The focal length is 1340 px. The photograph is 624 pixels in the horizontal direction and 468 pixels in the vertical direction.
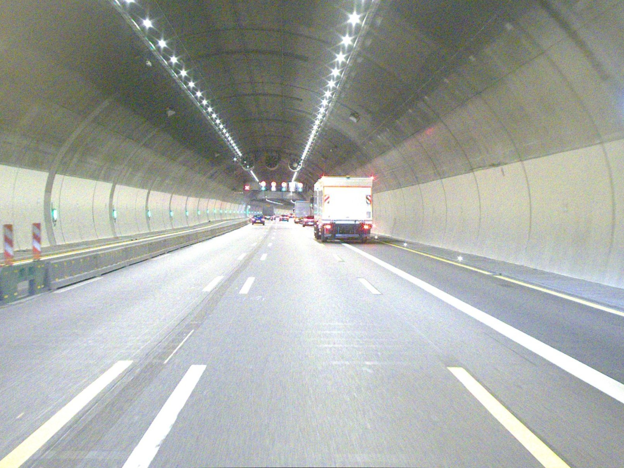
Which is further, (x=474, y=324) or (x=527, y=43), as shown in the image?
(x=527, y=43)

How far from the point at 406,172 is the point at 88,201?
22.2m

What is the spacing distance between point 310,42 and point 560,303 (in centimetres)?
2862

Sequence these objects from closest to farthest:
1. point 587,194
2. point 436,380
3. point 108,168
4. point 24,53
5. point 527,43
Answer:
point 436,380, point 527,43, point 587,194, point 24,53, point 108,168

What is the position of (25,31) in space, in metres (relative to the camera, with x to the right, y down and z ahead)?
(-7.50, -5.26, 34.95)

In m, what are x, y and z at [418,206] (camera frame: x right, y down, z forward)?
(6.19, -1.57, 77.62)

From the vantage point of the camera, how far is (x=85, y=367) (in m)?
13.1

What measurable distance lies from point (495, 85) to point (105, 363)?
81.3ft

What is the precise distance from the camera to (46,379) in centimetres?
1226

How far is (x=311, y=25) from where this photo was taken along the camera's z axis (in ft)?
151

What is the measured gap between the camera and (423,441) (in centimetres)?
916

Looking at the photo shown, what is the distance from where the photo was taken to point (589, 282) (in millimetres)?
29279

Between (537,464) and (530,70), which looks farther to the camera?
(530,70)

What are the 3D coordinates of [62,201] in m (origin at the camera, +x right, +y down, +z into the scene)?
(-10.41, -1.36, 55.61)

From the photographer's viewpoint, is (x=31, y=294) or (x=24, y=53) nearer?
(x=31, y=294)

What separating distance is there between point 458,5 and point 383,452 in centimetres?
2424

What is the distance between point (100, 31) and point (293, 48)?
46.9ft

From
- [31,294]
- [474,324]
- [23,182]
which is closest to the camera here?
[474,324]

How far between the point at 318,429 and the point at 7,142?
35090 mm

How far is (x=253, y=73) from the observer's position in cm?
6347

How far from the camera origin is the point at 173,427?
950 cm

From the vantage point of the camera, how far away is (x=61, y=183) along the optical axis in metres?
55.2

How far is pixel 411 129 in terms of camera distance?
61.3 metres
